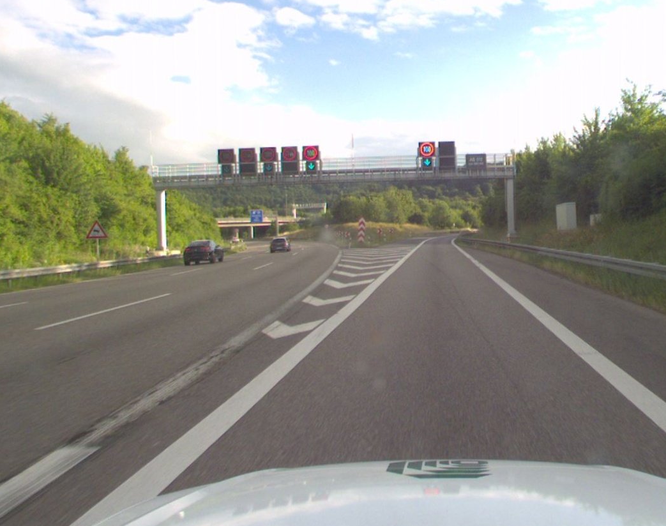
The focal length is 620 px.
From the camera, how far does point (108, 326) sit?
11476mm

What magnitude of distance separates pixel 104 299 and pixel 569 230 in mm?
27302

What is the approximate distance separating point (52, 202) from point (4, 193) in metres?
3.79

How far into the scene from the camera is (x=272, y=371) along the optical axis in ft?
23.3

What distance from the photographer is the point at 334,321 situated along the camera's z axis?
10.9 metres

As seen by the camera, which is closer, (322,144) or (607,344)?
(607,344)

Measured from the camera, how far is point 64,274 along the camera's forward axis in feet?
104

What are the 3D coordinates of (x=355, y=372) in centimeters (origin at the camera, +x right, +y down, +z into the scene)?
(31, 118, 691)

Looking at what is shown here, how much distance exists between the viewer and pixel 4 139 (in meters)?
43.5

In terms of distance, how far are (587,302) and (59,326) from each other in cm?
1010

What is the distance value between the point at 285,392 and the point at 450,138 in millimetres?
46864

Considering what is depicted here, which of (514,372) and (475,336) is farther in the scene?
(475,336)

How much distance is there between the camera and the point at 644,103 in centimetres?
3638

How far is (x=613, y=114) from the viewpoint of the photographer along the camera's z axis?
1488 inches

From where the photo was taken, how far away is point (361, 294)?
1548 cm

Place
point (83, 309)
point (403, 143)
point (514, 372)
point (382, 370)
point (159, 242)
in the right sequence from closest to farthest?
point (514, 372), point (382, 370), point (83, 309), point (403, 143), point (159, 242)

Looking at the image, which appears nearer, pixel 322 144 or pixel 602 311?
pixel 602 311

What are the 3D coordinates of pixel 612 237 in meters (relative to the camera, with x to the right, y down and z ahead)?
(13.30, -1.19, 27.47)

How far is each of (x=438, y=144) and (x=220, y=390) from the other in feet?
153

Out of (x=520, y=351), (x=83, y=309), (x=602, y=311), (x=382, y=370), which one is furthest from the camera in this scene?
(x=83, y=309)

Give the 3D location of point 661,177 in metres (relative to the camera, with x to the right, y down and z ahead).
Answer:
(14.98, -3.81, 25.93)

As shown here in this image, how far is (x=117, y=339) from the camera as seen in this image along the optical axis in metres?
9.86

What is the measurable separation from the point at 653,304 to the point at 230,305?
8794 millimetres
